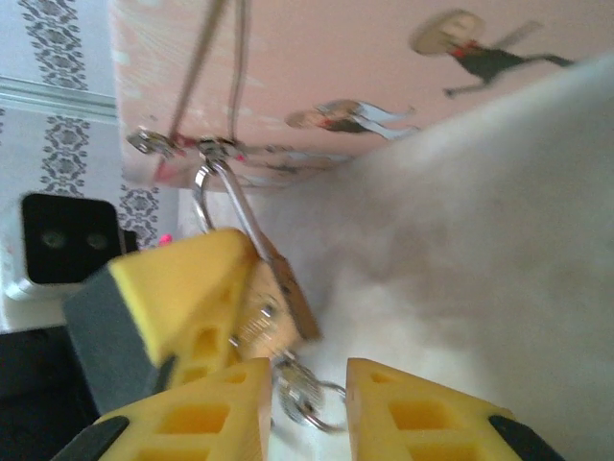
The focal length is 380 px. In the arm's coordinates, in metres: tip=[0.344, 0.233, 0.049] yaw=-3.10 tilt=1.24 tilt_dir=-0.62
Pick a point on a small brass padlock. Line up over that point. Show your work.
Small brass padlock: pixel (278, 293)
Where the gripper would land: (430, 365)
Error right in the picture ≈ -0.013 m
Error up in the picture ≈ 0.021 m
Picture right, in the arm's axes = (cos(yaw), sin(yaw)) = (cos(-3.10), sin(-3.10)) = (-0.999, -0.042)
Picture up, in the arm's axes = (-sin(yaw), cos(yaw)) = (0.042, -0.999)
Move = error right × picture right + error up × picture up = -0.013 × (-0.999, -0.042) + 0.021 × (0.042, -0.999) = (0.014, -0.020) m
Goal = tip + move = (0.344, 0.233) + (0.014, -0.020) = (0.358, 0.213) m
Length of the move = √(0.014² + (-0.020)²) = 0.024 m
Lined up already (within 0.02 m)? 0.024 ≥ 0.02, so no
